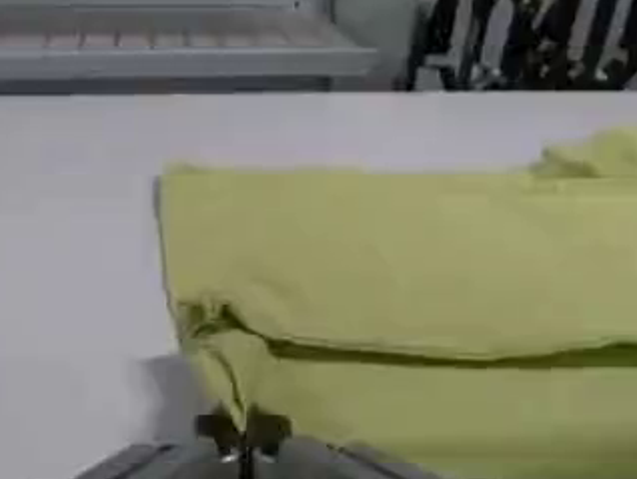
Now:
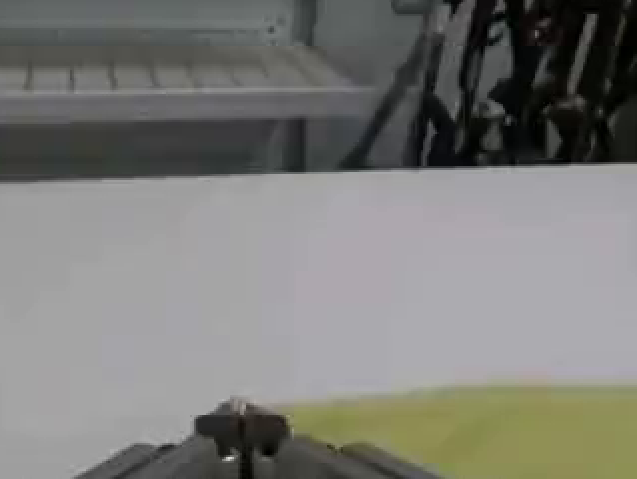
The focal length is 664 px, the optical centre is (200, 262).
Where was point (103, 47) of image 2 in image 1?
[146, 19]
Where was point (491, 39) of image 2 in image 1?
[497, 7]
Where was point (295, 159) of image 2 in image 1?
hidden
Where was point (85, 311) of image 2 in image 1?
[98, 155]
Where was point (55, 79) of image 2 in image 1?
[103, 42]
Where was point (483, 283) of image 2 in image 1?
[379, 149]
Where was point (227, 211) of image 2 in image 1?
[209, 111]
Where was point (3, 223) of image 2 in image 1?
[50, 114]
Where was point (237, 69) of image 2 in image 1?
[260, 35]
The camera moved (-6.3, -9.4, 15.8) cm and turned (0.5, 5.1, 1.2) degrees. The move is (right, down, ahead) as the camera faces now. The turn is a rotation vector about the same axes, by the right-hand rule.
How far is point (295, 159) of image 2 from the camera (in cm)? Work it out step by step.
In image 1: hidden, so can't triangulate
Depth ≈ 131.2 cm
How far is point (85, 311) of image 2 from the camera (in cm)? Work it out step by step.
In image 1: (98, 155)
Lens distortion: small
Corrected for the turn = (98, 155) rotated by (-0.5, -5.1, -1.2) degrees = (34, 162)
Parallax in y = 162 - 311 = -149 px
Pixels from centre = 162 - 262 = -100 px
Depth = (focal length · move down - pixels from centre · move ahead) / parallax = (664 · (-9.4) - (-100) · 15.8) / (-149) = (-6241.6 - (-1580)) / (-149) = -4661.6 / (-149) = 31.3 cm
